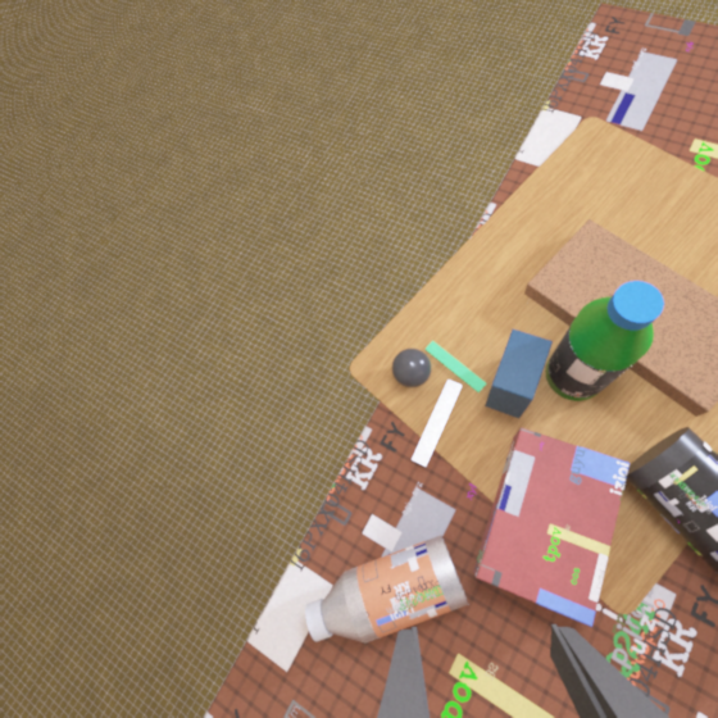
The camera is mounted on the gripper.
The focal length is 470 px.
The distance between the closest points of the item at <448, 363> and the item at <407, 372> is 1.3 centimetres.
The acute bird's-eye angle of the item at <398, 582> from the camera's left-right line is 20 degrees.
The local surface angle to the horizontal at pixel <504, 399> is 90 degrees.
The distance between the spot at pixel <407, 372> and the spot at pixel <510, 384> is 10.1 centimetres.
